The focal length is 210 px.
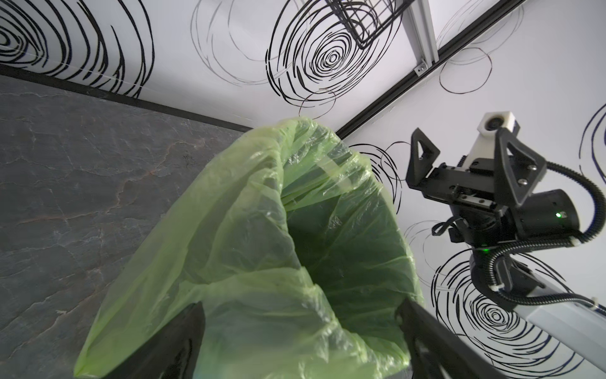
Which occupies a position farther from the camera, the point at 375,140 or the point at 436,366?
the point at 375,140

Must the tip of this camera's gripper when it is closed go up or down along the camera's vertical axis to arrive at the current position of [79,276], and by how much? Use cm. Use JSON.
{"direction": "down", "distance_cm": 3.2}

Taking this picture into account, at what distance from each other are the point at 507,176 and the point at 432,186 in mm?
99

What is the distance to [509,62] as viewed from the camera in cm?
54.7

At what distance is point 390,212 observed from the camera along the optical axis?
224 mm

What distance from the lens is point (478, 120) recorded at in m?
0.586

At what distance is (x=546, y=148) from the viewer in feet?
1.676

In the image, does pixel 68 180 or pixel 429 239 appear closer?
pixel 68 180

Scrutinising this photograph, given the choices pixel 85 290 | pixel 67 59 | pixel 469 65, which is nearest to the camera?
pixel 85 290

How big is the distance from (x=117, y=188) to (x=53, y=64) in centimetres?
18.7

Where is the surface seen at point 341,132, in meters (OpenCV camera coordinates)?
(0.155, -0.211, 0.809)

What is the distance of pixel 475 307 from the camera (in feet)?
1.966

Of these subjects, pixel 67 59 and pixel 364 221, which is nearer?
pixel 364 221

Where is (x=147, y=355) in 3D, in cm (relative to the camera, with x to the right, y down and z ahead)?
(-4.7, 4.7, 6.4)

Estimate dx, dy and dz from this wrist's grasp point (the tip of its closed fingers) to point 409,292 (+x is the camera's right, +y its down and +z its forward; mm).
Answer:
(96, 34, 93)

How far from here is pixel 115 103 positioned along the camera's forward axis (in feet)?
1.062

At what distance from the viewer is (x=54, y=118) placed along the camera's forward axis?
26.2cm

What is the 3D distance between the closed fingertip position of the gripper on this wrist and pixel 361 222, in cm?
16.5

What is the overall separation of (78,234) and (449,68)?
2.870ft

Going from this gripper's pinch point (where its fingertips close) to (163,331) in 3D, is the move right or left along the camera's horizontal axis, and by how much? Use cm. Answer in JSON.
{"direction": "left", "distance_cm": 4.8}

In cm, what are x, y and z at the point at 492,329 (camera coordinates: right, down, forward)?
(52.6, 35.5, 58.0)

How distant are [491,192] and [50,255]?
0.501m

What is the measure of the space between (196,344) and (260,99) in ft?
1.647

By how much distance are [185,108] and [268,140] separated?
38.8cm

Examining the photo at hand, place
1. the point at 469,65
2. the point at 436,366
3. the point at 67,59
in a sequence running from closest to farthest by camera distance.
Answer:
the point at 436,366 < the point at 67,59 < the point at 469,65

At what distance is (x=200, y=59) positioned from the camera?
0.368 metres

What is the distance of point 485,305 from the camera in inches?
23.10
